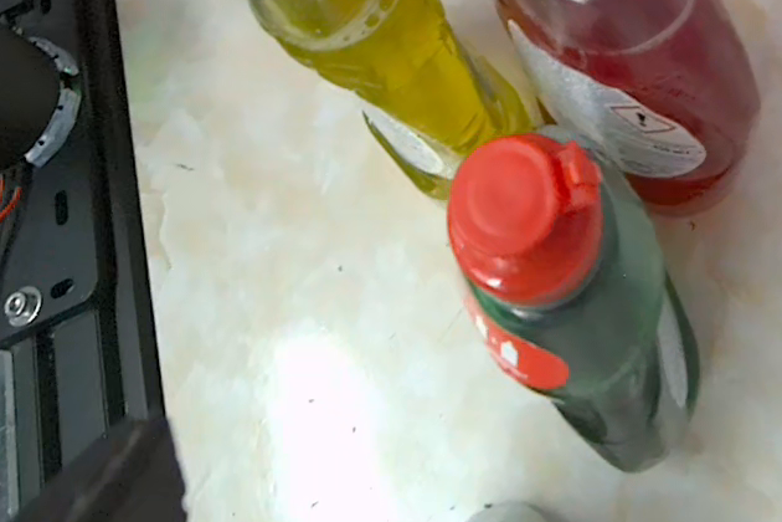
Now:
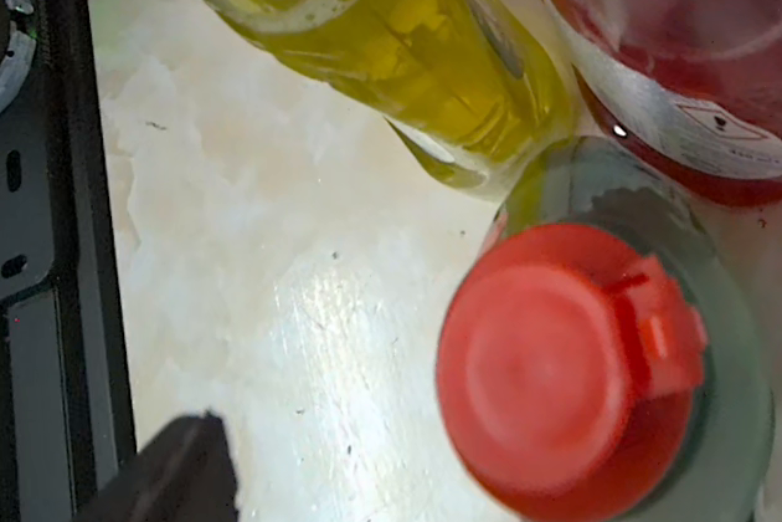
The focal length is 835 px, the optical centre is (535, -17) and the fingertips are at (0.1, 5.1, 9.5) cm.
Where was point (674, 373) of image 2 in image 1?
[583, 193]
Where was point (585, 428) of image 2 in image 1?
[533, 220]
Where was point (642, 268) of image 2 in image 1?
[566, 145]
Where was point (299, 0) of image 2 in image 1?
[339, 27]
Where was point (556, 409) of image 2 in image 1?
[517, 211]
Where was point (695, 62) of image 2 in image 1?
[612, 56]
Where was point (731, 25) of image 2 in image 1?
[634, 30]
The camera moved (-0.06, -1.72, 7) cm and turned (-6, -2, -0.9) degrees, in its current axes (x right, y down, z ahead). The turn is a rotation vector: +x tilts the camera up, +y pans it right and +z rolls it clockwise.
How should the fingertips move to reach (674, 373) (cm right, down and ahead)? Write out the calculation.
In image 1: (583, 193)
Lens distortion: small
With the camera's turn undone = (583, 193) rotated by (6, 2, 0.9) degrees = (608, 103)
Disparity in y = 103 - 373 = -270 px
Pixels from centre = 103 - (-17) = 120 px
Depth = (focal length * move down - pixels from centre * move ahead) / disparity = (835 * (-1.72) - 120 * 7) / (-270) = (-1436.2 - 840) / (-270) = -2276.2 / (-270) = 8.4 cm
Right of the camera ≈ 1.4 cm
Down from the camera ≈ 3.7 cm
From the fingertips = (right, down, depth) - fingertips = (1.4, 3.7, 8.4) - (0.1, 5.1, 9.5) = (1.3, -1.4, -1.1) cm
Between the fingers? maybe
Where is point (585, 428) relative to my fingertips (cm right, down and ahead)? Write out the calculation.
In image 1: (533, 220)
Lens distortion: small
With the camera's turn undone = (533, 220) rotated by (6, 2, 0.9) degrees = (559, 128)
Disparity in y = 128 - 428 = -300 px
Pixels from centre = 128 - (-17) = 145 px
Depth = (focal length * move down - pixels from centre * move ahead) / disparity = (835 * (-1.72) - 145 * 7) / (-300) = (-1436.2 - 1015) / (-300) = -2451.2 / (-300) = 8.2 cm
Right of the camera ≈ 0.5 cm
Down from the camera ≈ 4.1 cm
From the fingertips = (right, down, depth) - fingertips = (0.5, 4.1, 8.2) - (0.1, 5.1, 9.5) = (0.4, -1.0, -1.3) cm
Between the fingers? maybe
